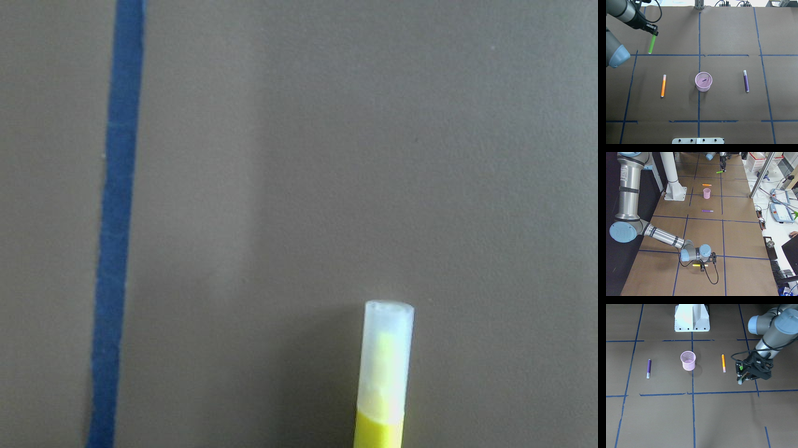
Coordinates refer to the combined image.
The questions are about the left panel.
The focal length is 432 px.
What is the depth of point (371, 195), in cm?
14.4
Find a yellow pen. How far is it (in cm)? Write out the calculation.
Location: (383, 374)
Endpoints: (359, 373), (408, 377)
Size in pixels = √((408 - 359)² + (377 - 373)²) = 49 px
Actual size ≈ 1.6 cm
Distance from the camera = focal length · actual size / size in pixels = 432 · 1.6 / 49 = 14.1 cm
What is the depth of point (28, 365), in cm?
14.9
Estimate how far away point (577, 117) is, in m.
0.142
